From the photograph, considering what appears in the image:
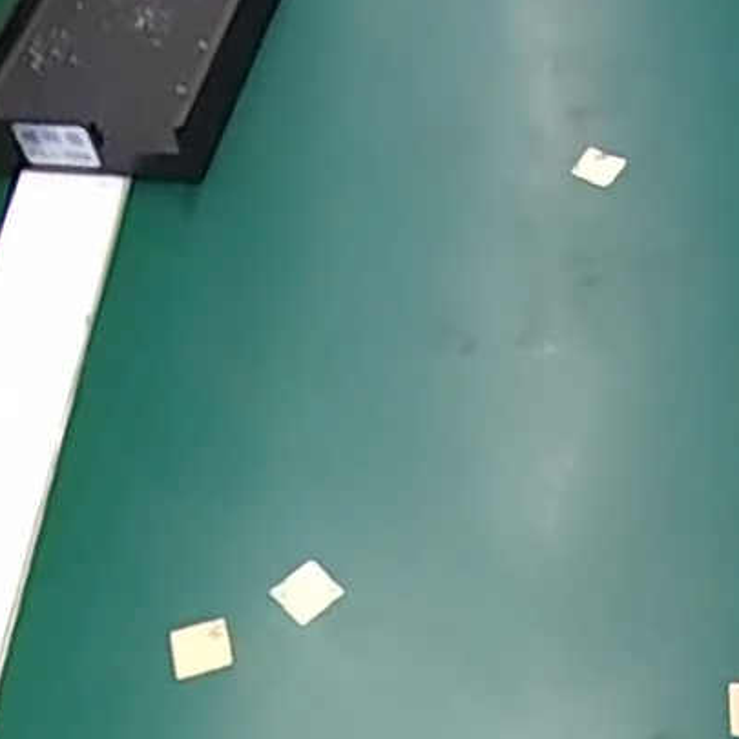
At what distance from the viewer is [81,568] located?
368 mm

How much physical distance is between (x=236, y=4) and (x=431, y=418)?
209mm

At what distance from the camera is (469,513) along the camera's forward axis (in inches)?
14.18

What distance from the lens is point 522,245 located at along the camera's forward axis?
1.399 ft

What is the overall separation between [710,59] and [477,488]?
0.725 ft

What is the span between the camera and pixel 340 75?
0.498m

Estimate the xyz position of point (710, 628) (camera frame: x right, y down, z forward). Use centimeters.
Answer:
(9.3, 7.0, 32.3)

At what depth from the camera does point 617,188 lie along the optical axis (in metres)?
0.440

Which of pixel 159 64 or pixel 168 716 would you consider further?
pixel 159 64

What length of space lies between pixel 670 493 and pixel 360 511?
92 mm

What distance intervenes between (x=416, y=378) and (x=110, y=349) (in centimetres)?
10.4

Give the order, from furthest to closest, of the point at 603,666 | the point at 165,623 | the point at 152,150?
the point at 152,150
the point at 165,623
the point at 603,666

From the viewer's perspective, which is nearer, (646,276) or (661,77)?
(646,276)

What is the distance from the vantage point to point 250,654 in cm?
34.2

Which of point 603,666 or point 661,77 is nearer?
point 603,666

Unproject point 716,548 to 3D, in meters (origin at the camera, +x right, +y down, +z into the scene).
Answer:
(0.098, 0.050, 0.338)

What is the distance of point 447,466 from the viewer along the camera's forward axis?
0.370 metres

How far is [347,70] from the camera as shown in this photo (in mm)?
501

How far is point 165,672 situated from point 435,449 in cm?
10.1

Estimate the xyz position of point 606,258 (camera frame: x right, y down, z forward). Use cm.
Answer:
(7.9, -3.7, 41.4)

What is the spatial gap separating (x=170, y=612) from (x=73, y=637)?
0.027 meters

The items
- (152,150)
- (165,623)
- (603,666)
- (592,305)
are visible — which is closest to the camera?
(603,666)

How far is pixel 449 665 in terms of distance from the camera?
0.331m
